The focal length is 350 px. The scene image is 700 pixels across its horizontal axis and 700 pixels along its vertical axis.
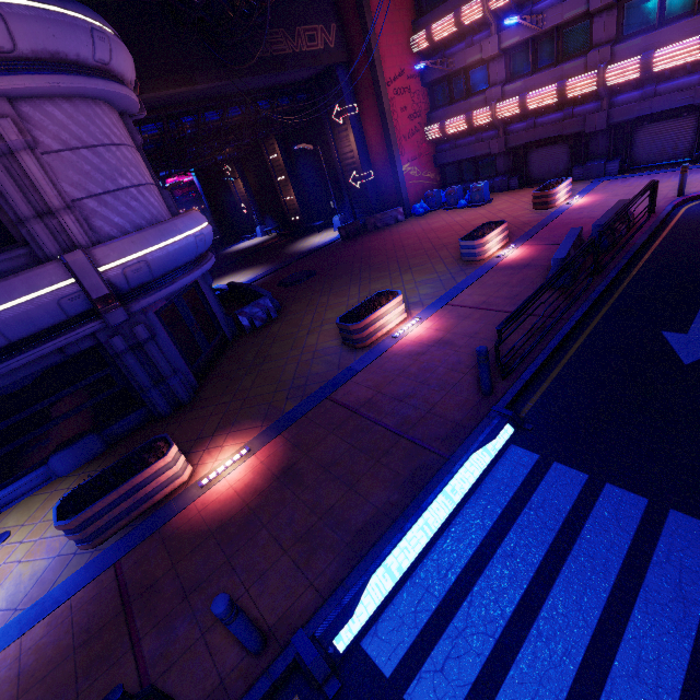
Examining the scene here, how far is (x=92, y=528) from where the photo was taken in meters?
6.37

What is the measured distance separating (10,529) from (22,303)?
5036mm

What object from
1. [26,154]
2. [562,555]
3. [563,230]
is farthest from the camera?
[563,230]

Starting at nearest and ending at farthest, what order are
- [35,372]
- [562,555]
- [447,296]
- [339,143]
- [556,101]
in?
[562,555]
[35,372]
[447,296]
[556,101]
[339,143]

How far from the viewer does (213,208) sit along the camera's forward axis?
1781 inches

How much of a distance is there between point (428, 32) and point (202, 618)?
27047 millimetres

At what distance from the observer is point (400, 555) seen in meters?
4.89

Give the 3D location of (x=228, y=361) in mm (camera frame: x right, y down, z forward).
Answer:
(-4200, 396, 12055)

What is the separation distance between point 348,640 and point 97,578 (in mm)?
4622

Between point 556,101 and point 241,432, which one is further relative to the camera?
point 556,101

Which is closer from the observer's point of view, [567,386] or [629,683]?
[629,683]

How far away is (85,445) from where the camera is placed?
29.8 ft

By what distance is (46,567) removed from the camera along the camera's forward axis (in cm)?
652

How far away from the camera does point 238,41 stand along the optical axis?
16.6 meters

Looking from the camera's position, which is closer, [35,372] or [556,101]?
[35,372]

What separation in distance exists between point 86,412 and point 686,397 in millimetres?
13101

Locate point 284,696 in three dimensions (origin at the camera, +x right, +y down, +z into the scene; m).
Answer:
(-0.75, 4.01, 4.05)

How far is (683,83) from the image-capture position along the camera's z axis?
14.7 m

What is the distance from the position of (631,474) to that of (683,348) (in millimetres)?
3496

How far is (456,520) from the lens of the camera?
5.23 meters

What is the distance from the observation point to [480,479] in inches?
223

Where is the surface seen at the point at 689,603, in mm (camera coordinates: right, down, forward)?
(3620, 2699, 3730)

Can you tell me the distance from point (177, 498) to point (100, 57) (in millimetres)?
10080
